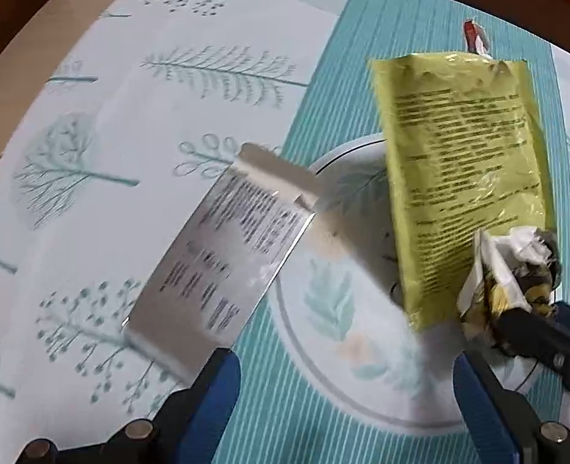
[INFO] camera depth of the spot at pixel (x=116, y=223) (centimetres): 23.2
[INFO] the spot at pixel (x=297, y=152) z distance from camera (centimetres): 25.0
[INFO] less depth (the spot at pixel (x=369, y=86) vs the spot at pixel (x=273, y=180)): spot at pixel (x=273, y=180)
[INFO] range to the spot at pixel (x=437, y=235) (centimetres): 18.4
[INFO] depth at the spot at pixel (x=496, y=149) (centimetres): 17.5
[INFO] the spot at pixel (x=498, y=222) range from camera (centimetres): 18.3
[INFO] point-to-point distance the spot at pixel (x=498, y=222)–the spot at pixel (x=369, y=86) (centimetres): 14.9
